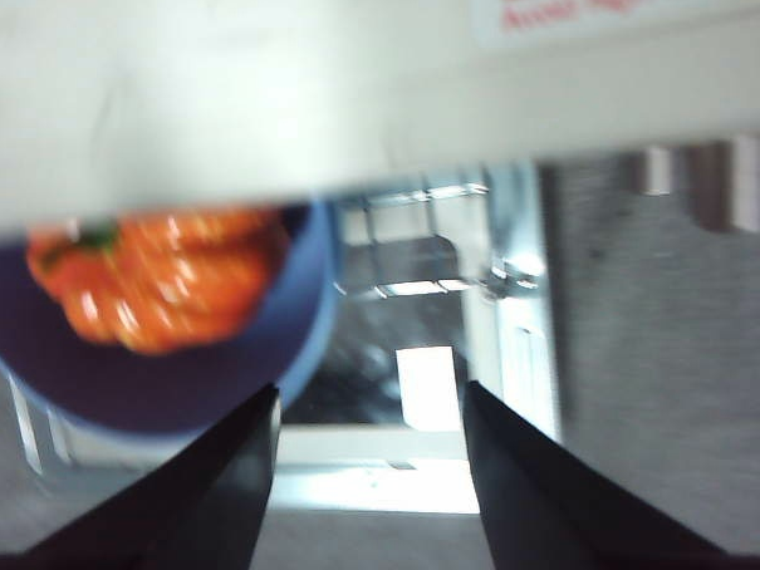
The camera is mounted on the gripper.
### Would the blue bowl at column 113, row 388 remain out ahead of the end effector after it moves 10cm forward?
No.

### What's the sideways correction so the jaws line up with the blue bowl?
Left 9cm.

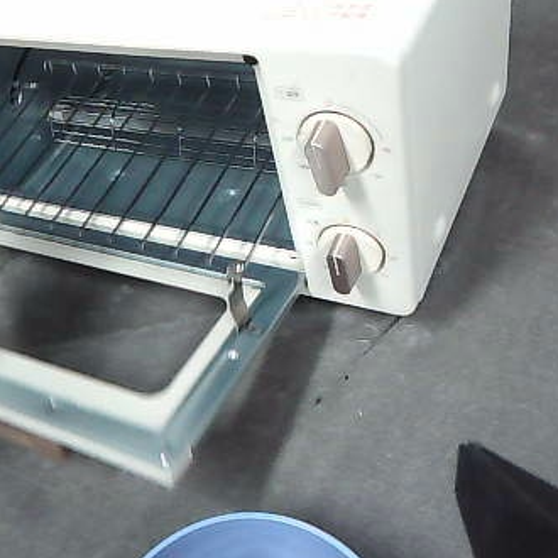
### Would the blue bowl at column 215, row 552 remain out ahead of the end effector after it moves 30cm forward?
No.

### What's the sideways correction so the jaws line up with the blue bowl?
Right 2cm.

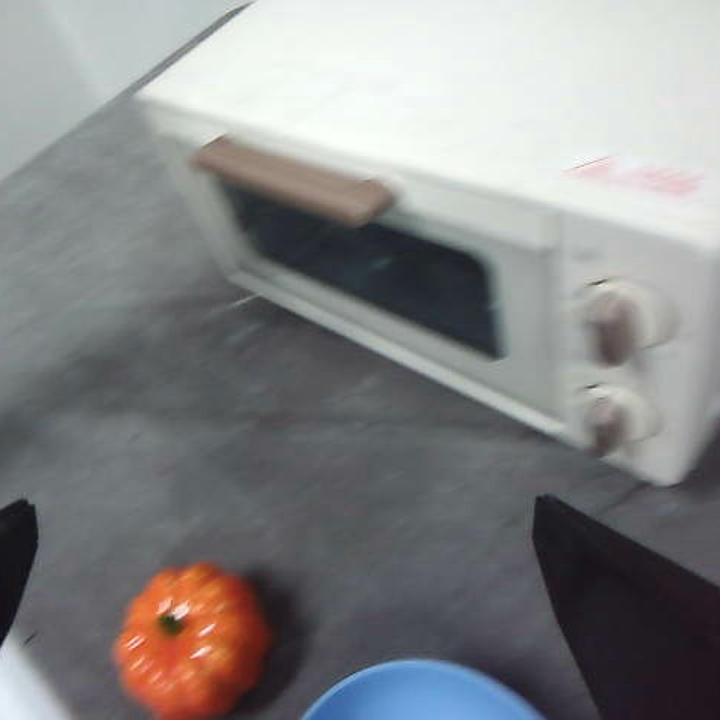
### Would the pumpkin remain out ahead of the end effector after it moves 25cm forward?
No.

### What's the sideways correction so the jaws line up with the blue bowl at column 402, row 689?
Right 6cm.

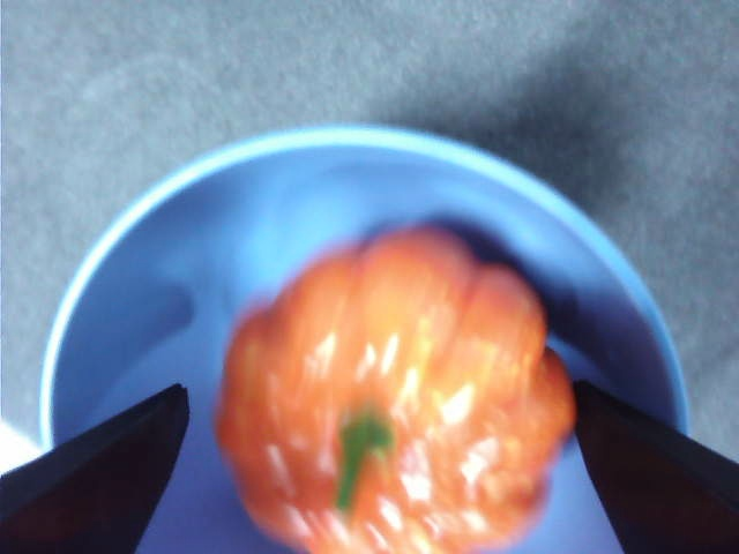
### Would the blue bowl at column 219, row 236 remain out ahead of the end effector after it moves 3.3cm forward?
No.

### What's the sideways correction so the jaws line up with the blue bowl?
Left 4cm.

